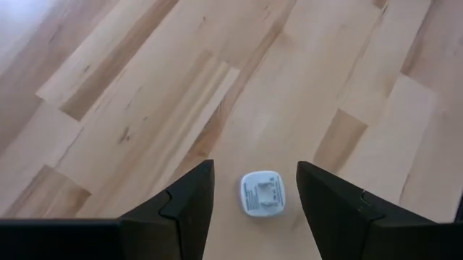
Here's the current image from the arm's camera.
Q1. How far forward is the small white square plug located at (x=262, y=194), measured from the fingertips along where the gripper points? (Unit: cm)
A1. 3.5 cm

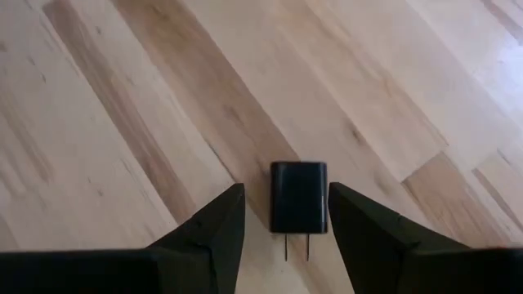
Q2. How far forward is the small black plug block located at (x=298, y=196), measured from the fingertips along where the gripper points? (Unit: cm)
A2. 2.6 cm

